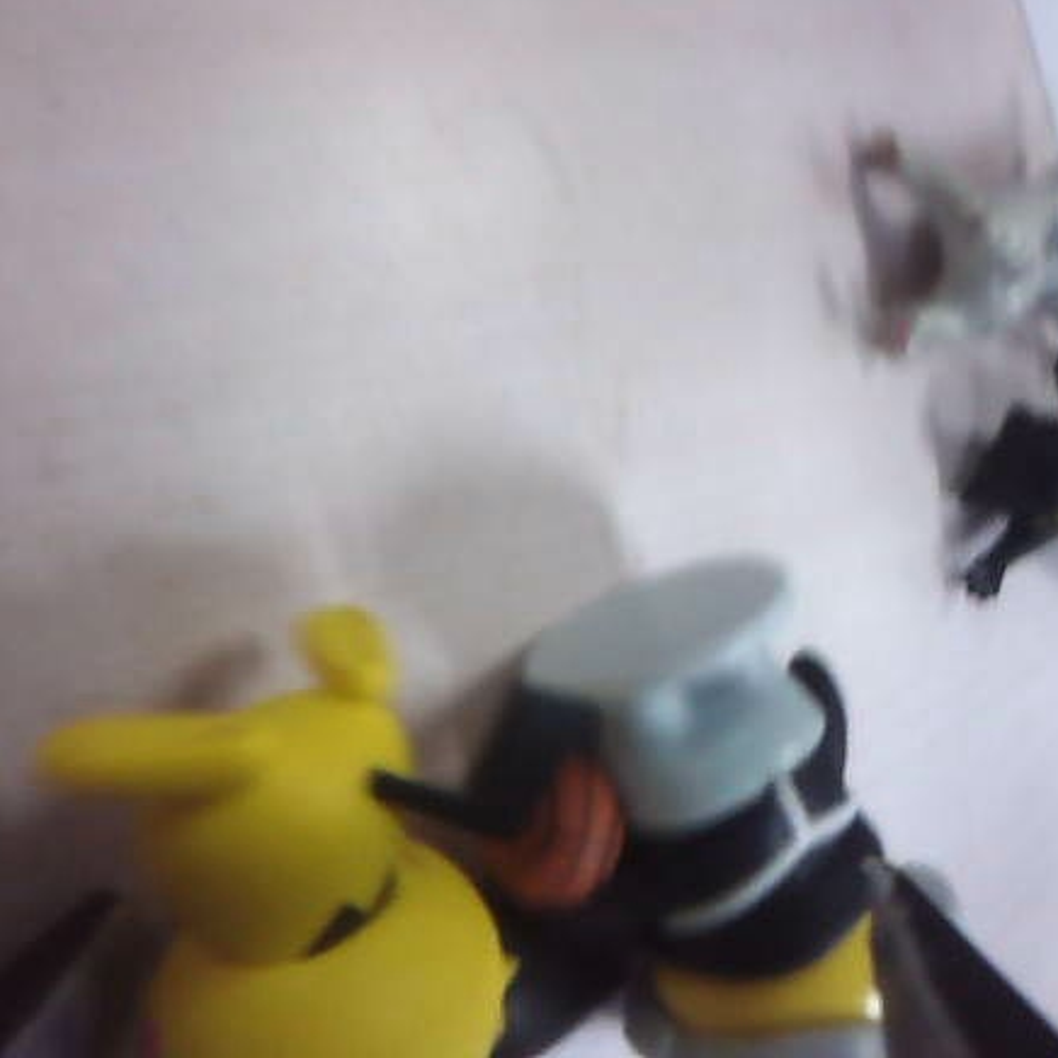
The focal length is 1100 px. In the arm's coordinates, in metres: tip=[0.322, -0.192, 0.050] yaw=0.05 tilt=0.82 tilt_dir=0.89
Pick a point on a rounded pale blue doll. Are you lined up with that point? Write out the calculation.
Rounded pale blue doll: pixel (690, 692)
Where the gripper would land if it went straight down: (488, 917)
Gap right in the image ~ 0.027 m
Gap up in the image ~ 0.017 m
Image right, in the arm's axes = (cos(yaw), sin(yaw)) = (cos(0.05), sin(0.05)) = (0.999, 0.050)
Image up, in the arm's axes = (-sin(yaw), cos(yaw)) = (-0.050, 0.999)
Move = gap right * image right + gap up * image up = 0.027 * (0.999, 0.050) + 0.017 * (-0.050, 0.999) = (0.026, 0.018) m
New position = tip + move = (0.322, -0.192) + (0.026, 0.018) = (0.348, -0.174) m
Distance to move = sqrt(0.026**2 + 0.018**2) = 0.032 m
Lined up (within 0.02 m)? 0.032 >= 0.02, so no
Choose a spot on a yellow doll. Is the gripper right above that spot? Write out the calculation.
Yellow doll: pixel (277, 843)
Where the gripper would land if it went straight down: (488, 917)
Gap right in the image ~ -0.020 m
Gap up in the image ~ 0.009 m
Image right, in the arm's axes = (cos(yaw), sin(yaw)) = (cos(0.05), sin(0.05)) = (0.999, 0.050)
Image up, in the arm's axes = (-sin(yaw), cos(yaw)) = (-0.050, 0.999)
Move = gap right * image right + gap up * image up = -0.020 * (0.999, 0.050) + 0.009 * (-0.050, 0.999) = (-0.020, 0.008) m
New position = tip + move = (0.322, -0.192) + (-0.020, 0.008) = (0.302, -0.184) m
Distance to move = sqrt((-0.020)**2 + 0.008**2) = 0.022 m
Lined up (within 0.02 m)? 0.022 >= 0.02, so no
